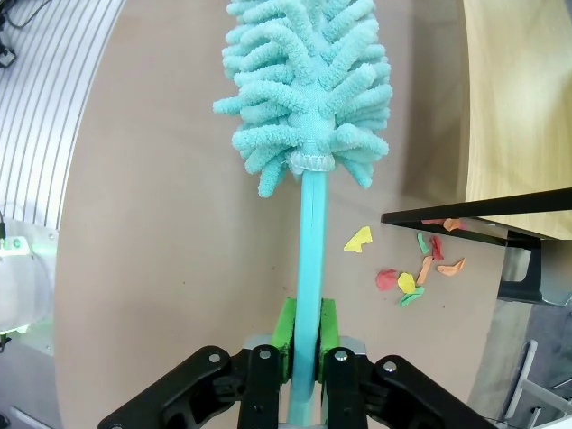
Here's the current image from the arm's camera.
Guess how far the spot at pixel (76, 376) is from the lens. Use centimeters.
Estimated at 35.9 centimeters.
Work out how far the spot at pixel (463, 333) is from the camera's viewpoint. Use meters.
Depth: 0.345 meters.
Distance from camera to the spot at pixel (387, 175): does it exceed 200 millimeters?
Yes
